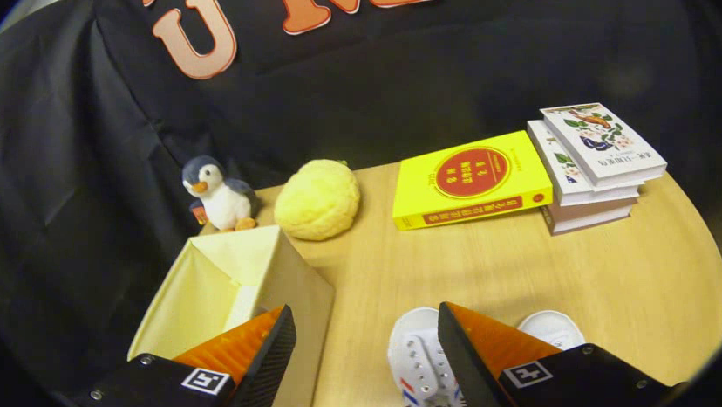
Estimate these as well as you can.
(1) Nudge the yellow book a little rightward in the picture: are the yellow plush and the yellow book then further apart or closer together?
Solution: Further apart.
(2) If a cloth is pulled across the picture starting from the left edge, which gets covered first: the white shoe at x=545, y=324 or the yellow plush?
Solution: The yellow plush.
(3) Suppose the white shoe gets nudged to the left in the picture; would it end up more centred?
Solution: Yes.
